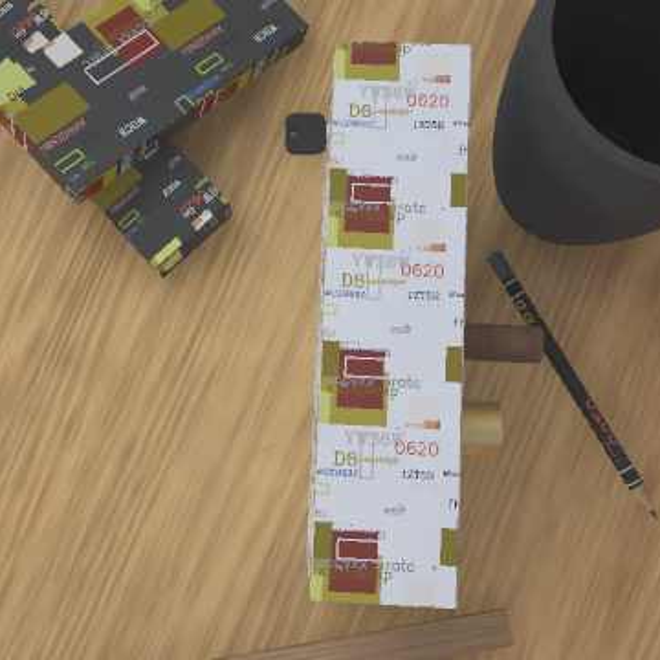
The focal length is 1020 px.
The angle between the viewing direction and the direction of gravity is 8 degrees.
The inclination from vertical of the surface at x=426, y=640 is 90 degrees.
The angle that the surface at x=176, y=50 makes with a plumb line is 72 degrees.
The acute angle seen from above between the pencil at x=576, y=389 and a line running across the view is 60 degrees.
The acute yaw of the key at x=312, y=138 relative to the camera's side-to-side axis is 1 degree.
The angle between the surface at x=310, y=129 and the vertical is 90 degrees.
